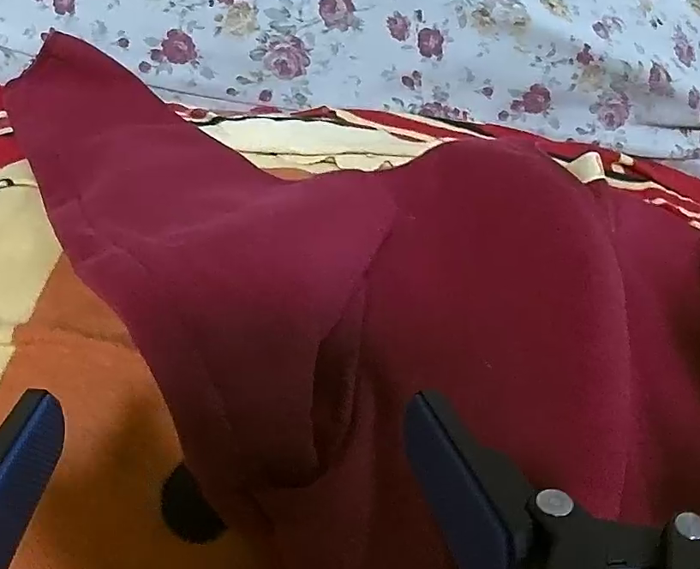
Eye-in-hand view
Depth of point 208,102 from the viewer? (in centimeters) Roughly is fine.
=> 34 centimeters
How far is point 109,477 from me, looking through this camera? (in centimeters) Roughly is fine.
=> 15 centimeters
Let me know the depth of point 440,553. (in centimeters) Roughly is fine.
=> 13 centimeters
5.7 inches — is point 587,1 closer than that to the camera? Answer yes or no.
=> no
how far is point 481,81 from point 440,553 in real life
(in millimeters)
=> 317 millimeters
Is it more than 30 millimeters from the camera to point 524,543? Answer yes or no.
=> yes
